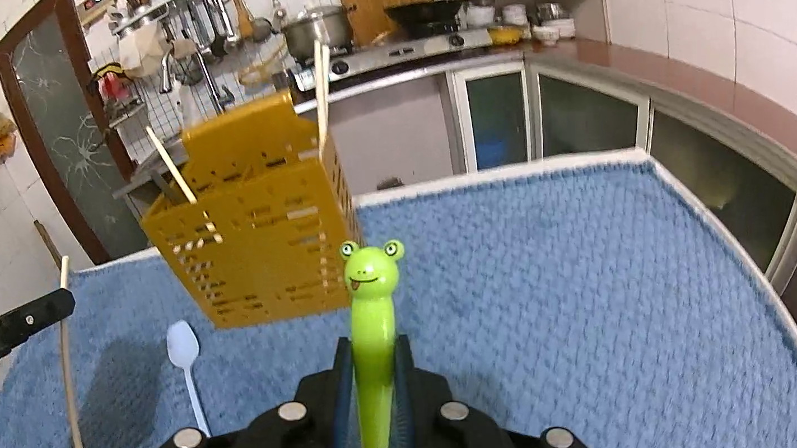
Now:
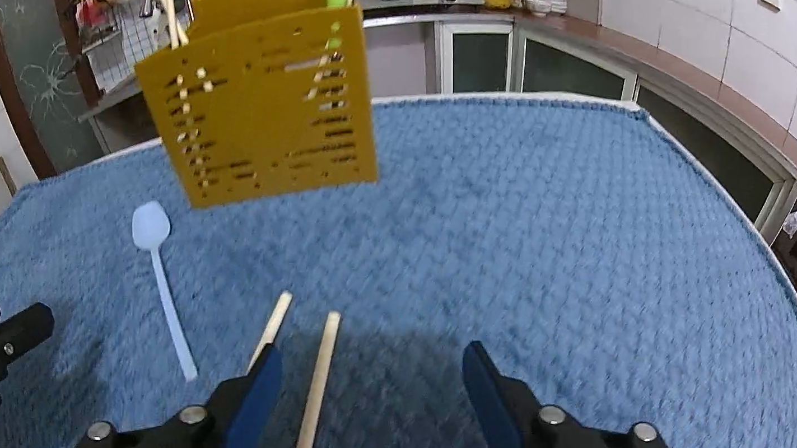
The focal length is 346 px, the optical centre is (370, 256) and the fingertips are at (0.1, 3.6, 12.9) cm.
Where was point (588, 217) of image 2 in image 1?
[568, 324]
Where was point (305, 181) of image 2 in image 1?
[308, 307]
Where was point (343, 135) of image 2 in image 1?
[330, 271]
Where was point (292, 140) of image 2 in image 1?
[288, 277]
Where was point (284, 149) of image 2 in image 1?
[284, 284]
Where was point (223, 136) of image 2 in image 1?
[229, 278]
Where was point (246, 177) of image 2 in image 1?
[256, 307]
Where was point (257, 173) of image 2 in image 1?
[264, 304]
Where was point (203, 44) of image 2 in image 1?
[194, 207]
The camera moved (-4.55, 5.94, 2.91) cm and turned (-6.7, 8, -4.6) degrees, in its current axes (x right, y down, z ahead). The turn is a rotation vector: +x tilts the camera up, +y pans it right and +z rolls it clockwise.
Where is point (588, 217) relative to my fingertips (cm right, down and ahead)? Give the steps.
Same point in image 1: (568, 324)
Lens distortion: too large to triangulate
Estimated depth ≈ 20.6 cm
Right of the camera ≈ 15.3 cm
Down from the camera ≈ -2.7 cm
From the fingertips = (right, down, depth) − fingertips = (15.3, -2.7, 20.6) − (0.1, 3.6, 12.9) = (15.2, -6.3, 7.7) cm
Is that point where the fingertips would close? no
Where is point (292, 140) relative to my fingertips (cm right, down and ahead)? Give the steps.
Same point in image 1: (288, 277)
Lens distortion: too large to triangulate
Estimated depth ≈ 22.0 cm
Right of the camera ≈ -5.3 cm
Down from the camera ≈ -7.8 cm
From the fingertips = (right, down, depth) − fingertips = (-5.3, -7.8, 22.0) − (0.1, 3.6, 12.9) = (-5.4, -11.4, 9.1) cm
Is that point where the fingertips would close? no
